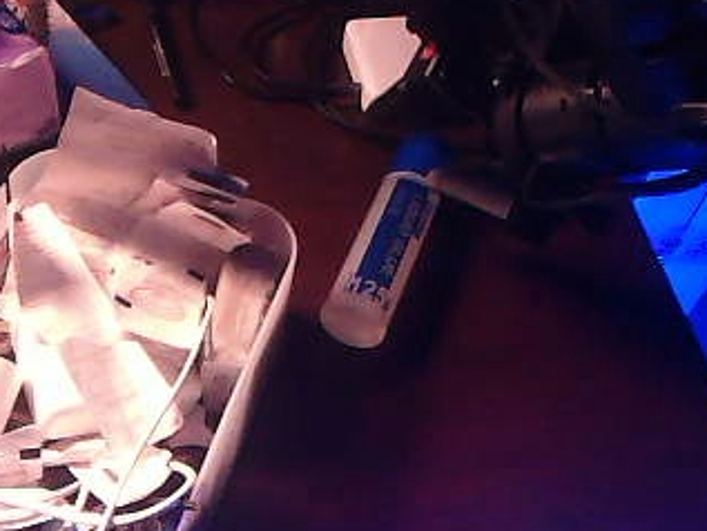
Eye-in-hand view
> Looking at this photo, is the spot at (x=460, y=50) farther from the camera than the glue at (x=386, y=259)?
no
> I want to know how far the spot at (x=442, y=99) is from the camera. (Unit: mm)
487 mm
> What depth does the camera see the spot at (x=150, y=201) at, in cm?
50 cm
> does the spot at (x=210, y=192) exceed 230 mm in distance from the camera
yes
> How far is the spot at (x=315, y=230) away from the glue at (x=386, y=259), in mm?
54 mm
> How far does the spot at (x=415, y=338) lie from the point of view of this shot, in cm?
59 cm
